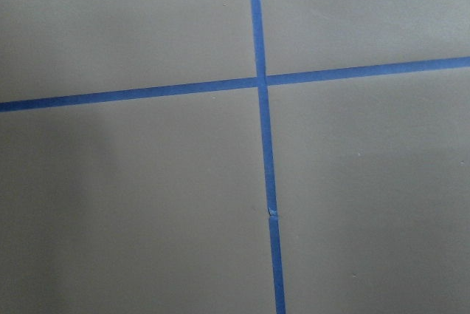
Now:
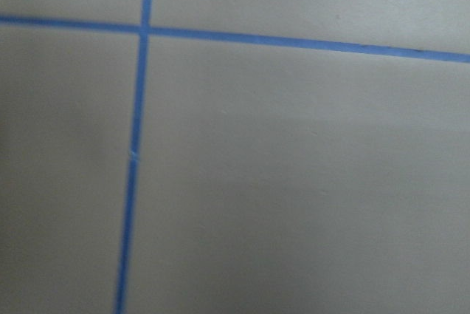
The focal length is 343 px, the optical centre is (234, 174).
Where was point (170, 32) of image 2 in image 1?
[290, 78]
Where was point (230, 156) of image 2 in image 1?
[370, 198]
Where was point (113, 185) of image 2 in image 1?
[254, 244]
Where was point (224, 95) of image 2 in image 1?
[356, 135]
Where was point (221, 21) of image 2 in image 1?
[342, 56]
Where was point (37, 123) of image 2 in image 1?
[172, 194]
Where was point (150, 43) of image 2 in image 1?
[271, 93]
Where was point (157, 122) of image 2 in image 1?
[289, 175]
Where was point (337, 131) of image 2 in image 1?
out of view
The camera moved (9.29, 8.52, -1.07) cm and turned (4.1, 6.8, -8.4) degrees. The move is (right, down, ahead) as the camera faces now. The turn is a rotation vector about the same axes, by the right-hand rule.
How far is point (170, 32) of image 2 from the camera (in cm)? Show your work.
In image 1: (290, 78)
Lens distortion: small
Without the rotation = (290, 78) rotated by (-4.1, -6.8, 8.4) degrees = (260, 111)
Disparity in x = 260 - 170 = 90 px
Pixels from centre = 260 - 234 = 26 px
Depth = (focal length × move right - pixels from centre × move ahead) / disparity = (343 × 9.29 - 26 × (-1.07)) / 90 = (3186.47 - (-27.82)) / 90 = 3214.29 / 90 = 35.7 cm
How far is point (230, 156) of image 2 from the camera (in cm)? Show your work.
In image 1: (370, 198)
Lens distortion: small
Without the rotation = (370, 198) rotated by (-4.1, -6.8, 8.4) degrees = (319, 238)
Disparity in x = 319 - 230 = 89 px
Pixels from centre = 319 - 234 = 85 px
Depth = (focal length × move right - pixels from centre × move ahead) / disparity = (343 × 9.29 - 85 × (-1.07)) / 89 = (3186.47 - (-90.95)) / 89 = 3277.42 / 89 = 36.8 cm
